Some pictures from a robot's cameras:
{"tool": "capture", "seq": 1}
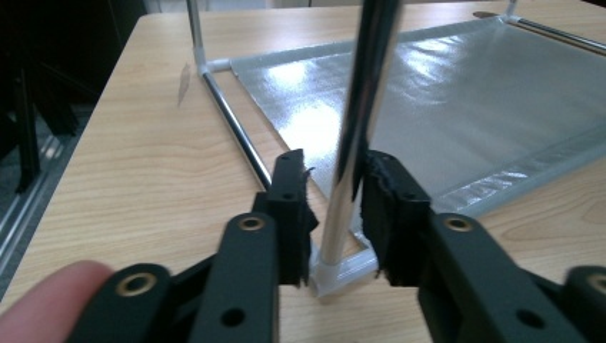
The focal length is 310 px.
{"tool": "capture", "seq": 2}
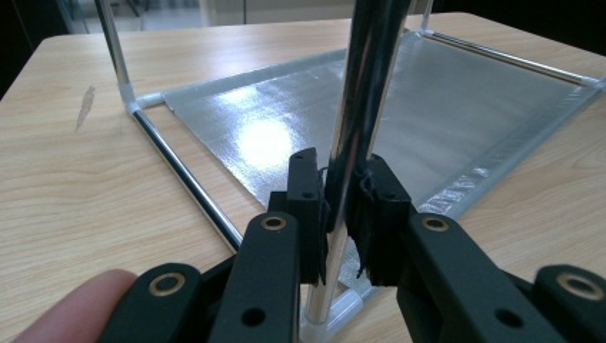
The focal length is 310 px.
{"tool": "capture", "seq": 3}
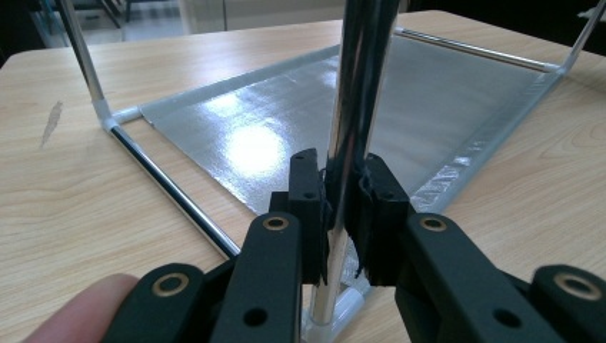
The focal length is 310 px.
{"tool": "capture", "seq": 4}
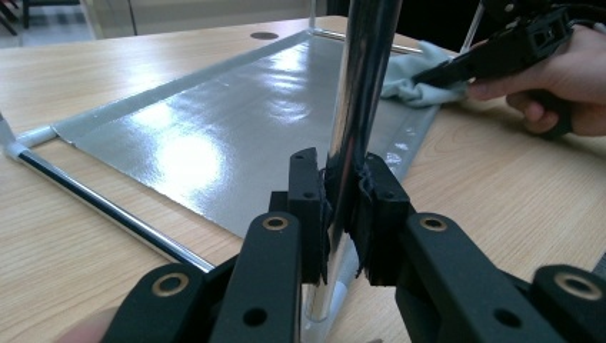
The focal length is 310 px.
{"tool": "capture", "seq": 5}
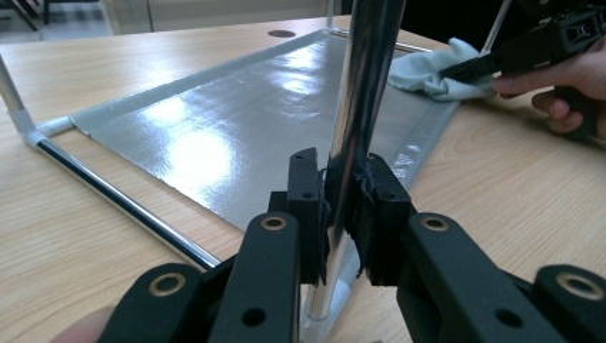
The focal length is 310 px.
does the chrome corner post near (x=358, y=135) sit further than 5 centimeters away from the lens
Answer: Yep.
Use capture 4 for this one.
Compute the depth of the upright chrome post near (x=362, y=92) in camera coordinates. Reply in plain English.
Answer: Around 8.0 centimeters.
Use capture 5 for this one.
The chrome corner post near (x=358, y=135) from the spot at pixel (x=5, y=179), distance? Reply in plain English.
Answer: Approximately 24.9 centimeters.
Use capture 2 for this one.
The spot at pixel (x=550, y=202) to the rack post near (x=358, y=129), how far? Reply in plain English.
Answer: About 22.1 centimeters, straight-line.
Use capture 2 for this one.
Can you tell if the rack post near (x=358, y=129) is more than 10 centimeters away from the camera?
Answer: Nope.
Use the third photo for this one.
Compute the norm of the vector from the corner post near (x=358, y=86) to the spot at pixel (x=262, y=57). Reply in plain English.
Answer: Somewhere around 38.8 centimeters.
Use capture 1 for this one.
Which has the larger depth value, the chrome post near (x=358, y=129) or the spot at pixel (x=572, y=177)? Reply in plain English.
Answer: the spot at pixel (x=572, y=177)
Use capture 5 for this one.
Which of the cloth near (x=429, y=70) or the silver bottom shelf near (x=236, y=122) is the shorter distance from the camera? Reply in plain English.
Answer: Closer: the silver bottom shelf
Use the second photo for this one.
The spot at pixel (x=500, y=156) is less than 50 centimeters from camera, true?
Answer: Yep.
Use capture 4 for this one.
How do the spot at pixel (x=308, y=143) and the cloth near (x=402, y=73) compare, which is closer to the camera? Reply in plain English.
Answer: It's the spot at pixel (x=308, y=143).
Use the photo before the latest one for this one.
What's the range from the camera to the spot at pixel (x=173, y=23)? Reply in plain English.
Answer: About 149.1 centimeters from the camera.
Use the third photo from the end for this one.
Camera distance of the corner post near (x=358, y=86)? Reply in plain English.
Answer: I'd estimate 7.5 centimeters.
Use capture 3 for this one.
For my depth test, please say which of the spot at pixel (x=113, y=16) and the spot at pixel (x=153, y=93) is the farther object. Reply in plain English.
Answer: I think the spot at pixel (x=113, y=16).
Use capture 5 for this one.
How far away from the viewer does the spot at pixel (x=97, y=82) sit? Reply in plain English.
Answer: Roughly 33.9 centimeters.
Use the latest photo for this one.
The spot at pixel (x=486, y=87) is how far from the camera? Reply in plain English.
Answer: 33.3 centimeters.
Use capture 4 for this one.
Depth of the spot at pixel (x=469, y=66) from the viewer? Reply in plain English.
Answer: The depth is 29.2 centimeters.
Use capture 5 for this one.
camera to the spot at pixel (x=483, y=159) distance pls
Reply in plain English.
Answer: Maybe 26.5 centimeters.
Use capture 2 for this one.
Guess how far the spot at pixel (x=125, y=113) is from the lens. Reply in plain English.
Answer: Around 28.7 centimeters.
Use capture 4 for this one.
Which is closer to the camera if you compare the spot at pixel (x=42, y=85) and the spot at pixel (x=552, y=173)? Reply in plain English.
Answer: Going with the spot at pixel (x=552, y=173).
